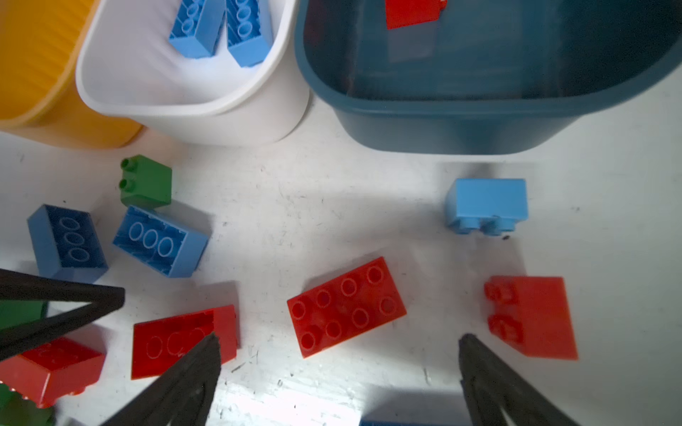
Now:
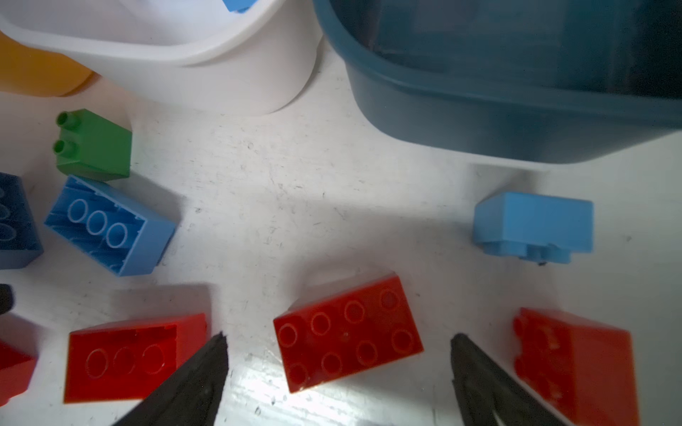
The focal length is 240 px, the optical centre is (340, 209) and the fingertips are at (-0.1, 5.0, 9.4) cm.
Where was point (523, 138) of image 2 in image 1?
[476, 138]
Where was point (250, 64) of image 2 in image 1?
[260, 107]
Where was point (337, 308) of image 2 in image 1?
[335, 285]
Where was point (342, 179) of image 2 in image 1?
[336, 186]
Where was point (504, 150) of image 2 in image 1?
[463, 149]
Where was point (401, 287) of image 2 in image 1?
[385, 265]
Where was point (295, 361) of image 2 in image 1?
[305, 330]
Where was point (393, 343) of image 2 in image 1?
[381, 308]
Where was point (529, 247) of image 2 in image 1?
[481, 221]
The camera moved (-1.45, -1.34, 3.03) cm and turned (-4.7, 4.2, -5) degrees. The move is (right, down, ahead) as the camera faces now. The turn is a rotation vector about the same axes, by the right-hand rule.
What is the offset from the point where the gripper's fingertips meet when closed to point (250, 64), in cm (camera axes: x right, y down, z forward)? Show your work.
In image 1: (260, 107)
Lens distortion: small
Corrected for the turn = (260, 107) rotated by (4.7, -4.2, 5) degrees = (247, 72)
Disparity in y = 72 - 64 = 8 px, too small to triangulate
Depth by eye ~ 10.5 cm
Right of the camera ~ -3.9 cm
Down from the camera ~ -5.9 cm
Offset = (right, down, depth) - fingertips = (-3.9, -5.9, 10.5) - (-0.1, 5.0, 9.4) = (-3.8, -10.9, 1.1) cm
If I closed now, would that point be between the fingertips? no
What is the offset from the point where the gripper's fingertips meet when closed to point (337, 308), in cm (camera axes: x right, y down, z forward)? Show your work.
In image 1: (335, 285)
Lens distortion: small
Corrected for the turn = (335, 285) rotated by (4.7, -4.2, 5) degrees = (312, 263)
Disparity in y = 263 - 308 = -45 px
Pixels from centre = 263 - 209 = 54 px
Depth = (focal length * move down - pixels from centre * move ahead) / disparity = (240 * (-1.34) - 54 * 3.03) / (-45) = (-321.6 - 163.62) / (-45) = -485.22 / (-45) = 10.8 cm
Right of the camera ~ -0.1 cm
Down from the camera ~ 4.2 cm
Offset = (right, down, depth) - fingertips = (-0.1, 4.2, 10.8) - (-0.1, 5.0, 9.4) = (0.0, -0.8, 1.4) cm
If I closed now, would that point be between the fingertips? no
